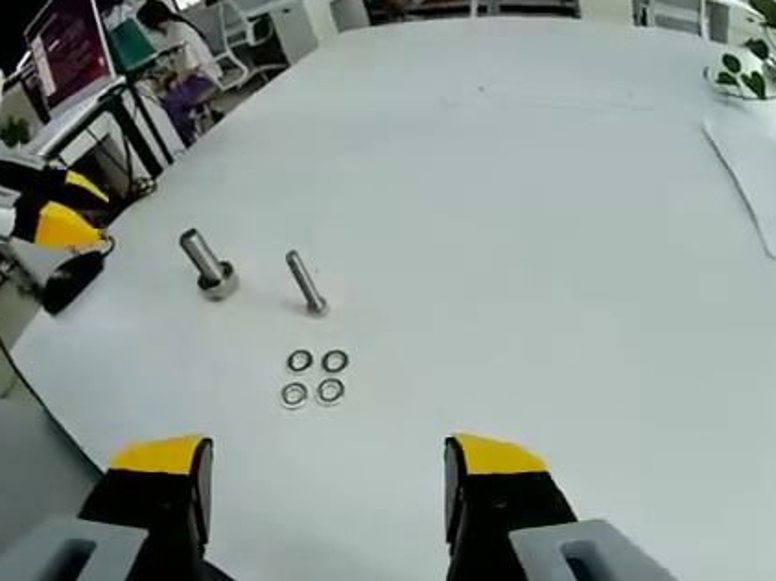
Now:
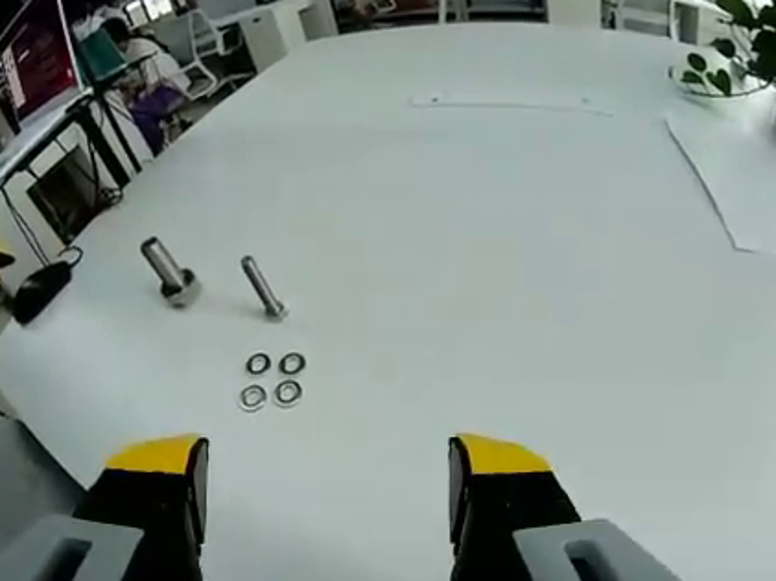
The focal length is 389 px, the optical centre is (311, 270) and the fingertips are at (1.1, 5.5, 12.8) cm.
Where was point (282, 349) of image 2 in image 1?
[325, 346]
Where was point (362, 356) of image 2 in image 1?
[405, 355]
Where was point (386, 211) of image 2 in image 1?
[427, 206]
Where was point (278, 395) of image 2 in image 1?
[321, 393]
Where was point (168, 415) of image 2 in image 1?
[201, 412]
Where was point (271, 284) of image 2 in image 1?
[315, 280]
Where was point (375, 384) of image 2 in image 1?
[417, 384]
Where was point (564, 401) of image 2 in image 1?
[593, 406]
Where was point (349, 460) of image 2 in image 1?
[389, 461]
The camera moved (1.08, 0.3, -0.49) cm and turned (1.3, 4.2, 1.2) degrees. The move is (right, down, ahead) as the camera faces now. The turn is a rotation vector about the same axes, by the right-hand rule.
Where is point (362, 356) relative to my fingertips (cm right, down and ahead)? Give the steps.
Same point in image 1: (405, 355)
Lens distortion: too large to triangulate
Estimated depth ≈ 25.1 cm
Right of the camera ≈ 3.3 cm
Down from the camera ≈ 5.7 cm
From the fingertips = (right, down, depth) - fingertips = (3.3, 5.7, 25.1) - (1.1, 5.5, 12.8) = (2.2, 0.2, 12.3) cm
Is that point where the fingertips would close? no
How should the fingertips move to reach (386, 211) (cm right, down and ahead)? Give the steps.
Same point in image 1: (427, 206)
Lens distortion: too large to triangulate
Estimated depth ≈ 35.2 cm
Right of the camera ≈ 6.9 cm
Down from the camera ≈ -5.5 cm
From the fingertips = (right, down, depth) - fingertips = (6.9, -5.5, 35.2) - (1.1, 5.5, 12.8) = (5.8, -11.0, 22.4) cm
Is that point where the fingertips would close? no
